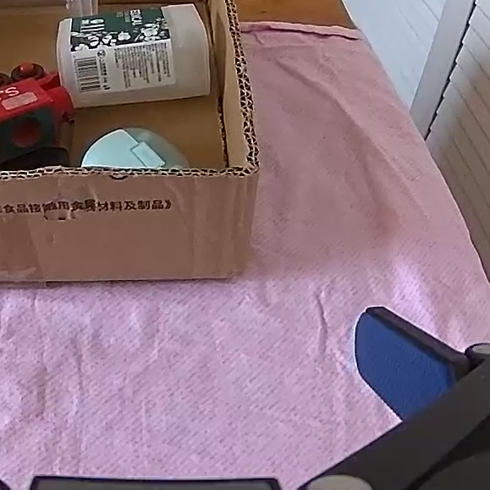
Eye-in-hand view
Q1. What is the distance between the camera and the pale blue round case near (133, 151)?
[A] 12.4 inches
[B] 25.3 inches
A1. [A] 12.4 inches

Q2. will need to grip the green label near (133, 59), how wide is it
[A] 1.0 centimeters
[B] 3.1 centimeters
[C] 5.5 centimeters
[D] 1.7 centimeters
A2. [C] 5.5 centimeters

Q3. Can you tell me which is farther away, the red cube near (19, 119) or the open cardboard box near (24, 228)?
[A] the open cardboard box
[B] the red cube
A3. [B] the red cube

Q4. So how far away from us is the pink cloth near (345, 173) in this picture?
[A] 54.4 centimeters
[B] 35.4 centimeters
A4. [B] 35.4 centimeters

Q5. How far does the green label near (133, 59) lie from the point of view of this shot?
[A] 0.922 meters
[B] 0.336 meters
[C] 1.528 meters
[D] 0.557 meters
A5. [B] 0.336 meters

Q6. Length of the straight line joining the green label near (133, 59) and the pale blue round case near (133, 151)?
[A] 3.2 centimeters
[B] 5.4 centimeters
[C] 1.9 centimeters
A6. [B] 5.4 centimeters

